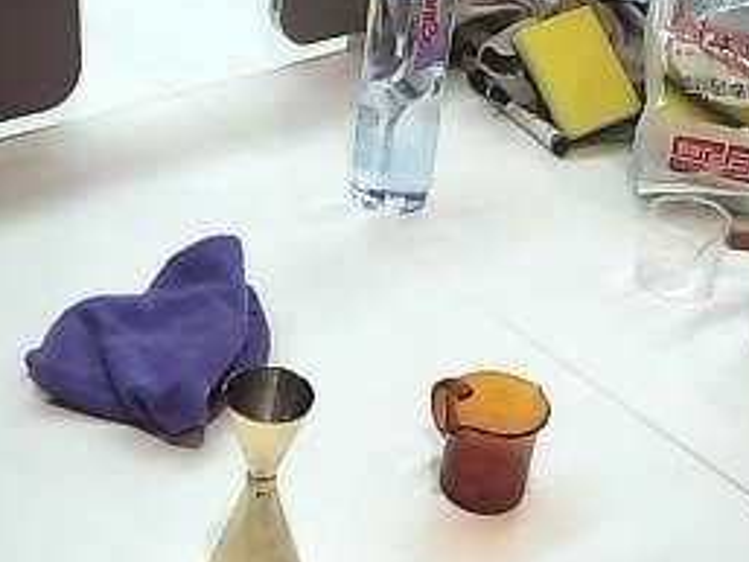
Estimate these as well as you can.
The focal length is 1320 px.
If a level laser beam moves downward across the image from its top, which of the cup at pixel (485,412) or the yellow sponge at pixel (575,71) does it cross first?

the yellow sponge

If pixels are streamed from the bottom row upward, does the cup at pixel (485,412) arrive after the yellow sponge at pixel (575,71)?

no

